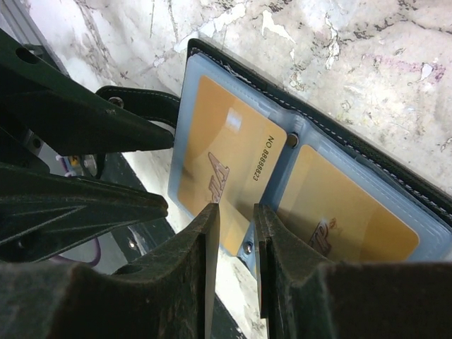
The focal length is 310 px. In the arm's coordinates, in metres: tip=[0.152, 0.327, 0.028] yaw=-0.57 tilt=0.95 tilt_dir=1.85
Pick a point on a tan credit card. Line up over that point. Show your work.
Tan credit card: at (235, 143)
Where the gripper would land: (244, 206)
Gap right in the image ~ -0.003 m
Gap up in the image ~ 0.033 m
Image right, in the arm's axes = (cos(yaw), sin(yaw)) = (cos(-0.57), sin(-0.57)) = (0.842, -0.540)
Image up, in the arm's axes = (-sin(yaw), cos(yaw)) = (0.540, 0.842)
Move = gap right * image right + gap up * image up = -0.003 * (0.842, -0.540) + 0.033 * (0.540, 0.842) = (0.015, 0.029) m
Goal = tip + move = (0.152, 0.327) + (0.015, 0.029) = (0.167, 0.356) m
Distance to move = sqrt(0.015**2 + 0.029**2) = 0.033 m
Lined up to begin with (within 0.02 m)? 0.033 >= 0.02, so no
